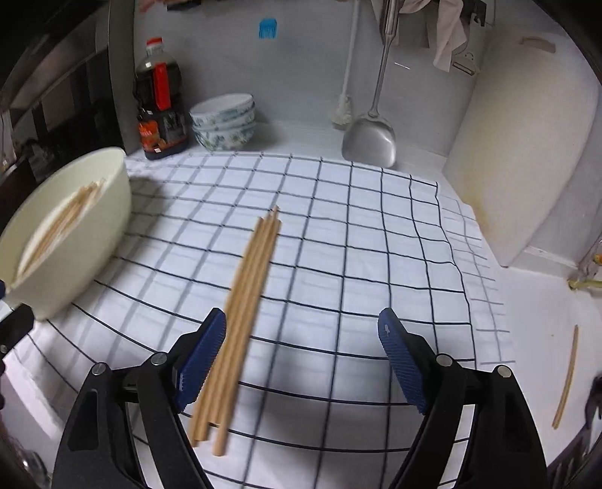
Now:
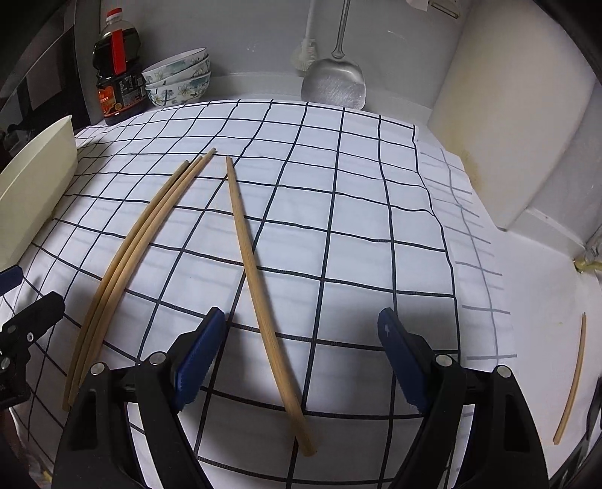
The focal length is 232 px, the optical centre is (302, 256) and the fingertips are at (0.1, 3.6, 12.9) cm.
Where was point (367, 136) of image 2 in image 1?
[402, 196]
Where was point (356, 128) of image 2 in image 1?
[393, 188]
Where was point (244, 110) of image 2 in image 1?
[298, 166]
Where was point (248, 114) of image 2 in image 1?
[303, 171]
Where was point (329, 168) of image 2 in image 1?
[378, 229]
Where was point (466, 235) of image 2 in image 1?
[477, 277]
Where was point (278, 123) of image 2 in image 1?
[331, 183]
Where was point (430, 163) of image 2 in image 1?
[450, 217]
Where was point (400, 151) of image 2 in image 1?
[427, 208]
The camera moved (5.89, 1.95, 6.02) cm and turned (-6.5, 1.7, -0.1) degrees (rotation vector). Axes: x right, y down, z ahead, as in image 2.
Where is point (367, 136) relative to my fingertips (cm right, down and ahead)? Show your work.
In image 1: (402, 196)
Lens distortion: too large to triangulate
Depth ~ 24.2 cm
Right of the camera ~ 7.8 cm
Down from the camera ~ -14.3 cm
From the fingertips = (right, down, depth) - fingertips = (7.8, -14.3, 24.2) - (0.1, 3.6, 12.9) = (7.7, -17.9, 11.3) cm
Between the fingers? no
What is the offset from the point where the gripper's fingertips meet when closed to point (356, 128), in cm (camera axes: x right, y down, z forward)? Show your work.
In image 1: (393, 188)
Lens distortion: too large to triangulate
Depth ~ 24.6 cm
Right of the camera ~ 6.7 cm
Down from the camera ~ -15.7 cm
From the fingertips = (right, down, depth) - fingertips = (6.7, -15.7, 24.6) - (0.1, 3.6, 12.9) = (6.6, -19.3, 11.7) cm
Between the fingers? no
